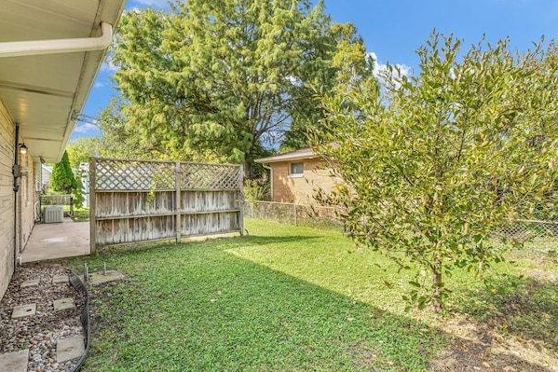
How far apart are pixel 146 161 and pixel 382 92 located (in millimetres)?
5823

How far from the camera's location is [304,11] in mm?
18681

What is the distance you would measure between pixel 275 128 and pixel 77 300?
53.1 feet

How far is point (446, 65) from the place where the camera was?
2.62m

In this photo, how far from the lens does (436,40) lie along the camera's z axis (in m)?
2.84

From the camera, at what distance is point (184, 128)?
54.0ft

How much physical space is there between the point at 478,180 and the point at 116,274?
550 cm

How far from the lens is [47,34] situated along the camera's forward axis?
2268mm

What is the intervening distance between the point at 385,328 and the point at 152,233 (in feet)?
19.8

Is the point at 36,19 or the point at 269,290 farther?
the point at 269,290

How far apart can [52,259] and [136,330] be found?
14.7 ft

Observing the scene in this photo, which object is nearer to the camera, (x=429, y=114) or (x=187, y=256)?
(x=429, y=114)

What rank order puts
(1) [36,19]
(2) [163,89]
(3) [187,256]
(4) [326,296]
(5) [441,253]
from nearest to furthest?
(1) [36,19], (5) [441,253], (4) [326,296], (3) [187,256], (2) [163,89]

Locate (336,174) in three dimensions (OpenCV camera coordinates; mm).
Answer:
(707, -136, 3570)

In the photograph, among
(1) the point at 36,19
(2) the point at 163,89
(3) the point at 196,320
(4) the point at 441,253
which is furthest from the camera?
(2) the point at 163,89

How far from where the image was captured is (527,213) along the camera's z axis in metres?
2.45

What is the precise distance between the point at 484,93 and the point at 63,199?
18645mm

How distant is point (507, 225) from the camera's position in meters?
2.69

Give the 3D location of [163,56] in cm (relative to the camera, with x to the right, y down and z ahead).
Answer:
(-657, -736, 1672)

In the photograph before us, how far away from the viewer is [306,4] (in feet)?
61.6

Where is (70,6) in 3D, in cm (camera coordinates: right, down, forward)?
(-136, -117, 192)

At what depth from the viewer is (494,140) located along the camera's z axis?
2717 mm
